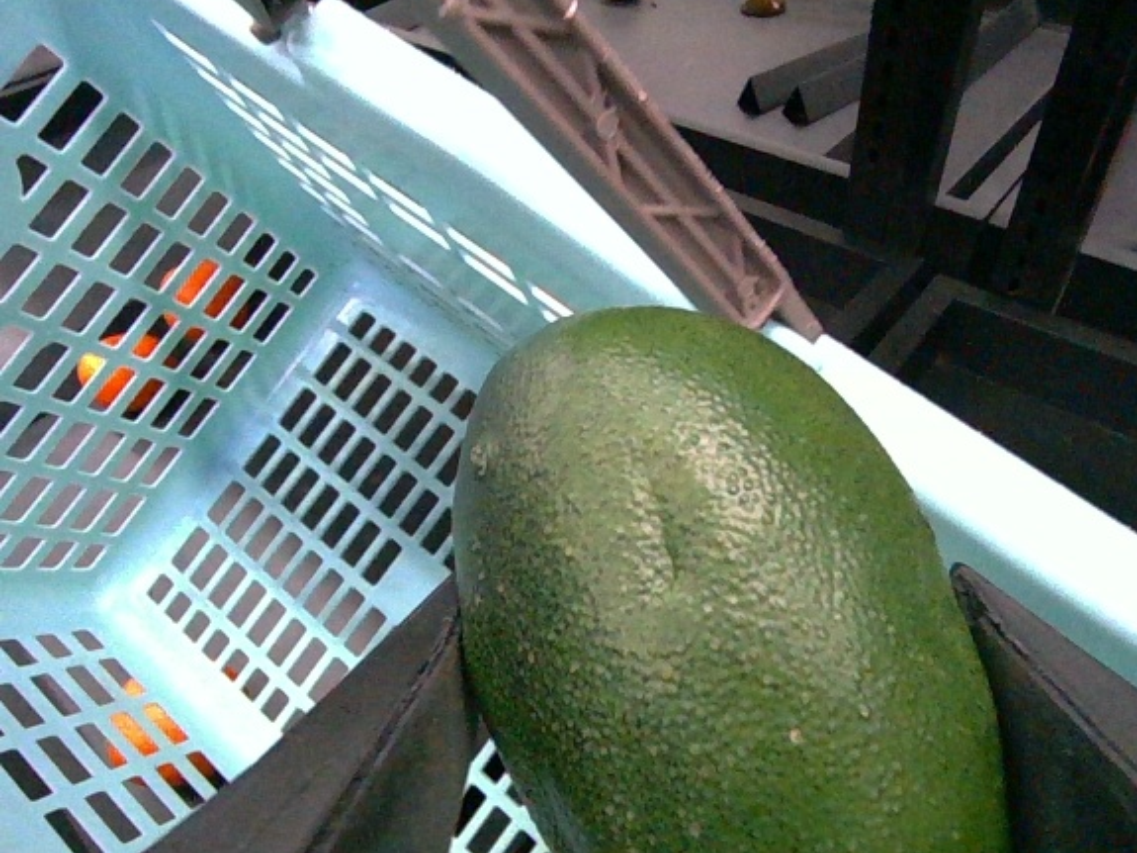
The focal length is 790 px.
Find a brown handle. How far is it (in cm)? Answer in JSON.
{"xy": [594, 141], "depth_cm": 13.0}
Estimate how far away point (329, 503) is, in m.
0.390
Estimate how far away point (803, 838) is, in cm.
6.4
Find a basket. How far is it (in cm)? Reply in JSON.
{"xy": [1029, 557], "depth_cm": 13.7}
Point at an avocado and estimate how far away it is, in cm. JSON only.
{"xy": [712, 537], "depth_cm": 7.1}
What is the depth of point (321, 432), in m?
0.399
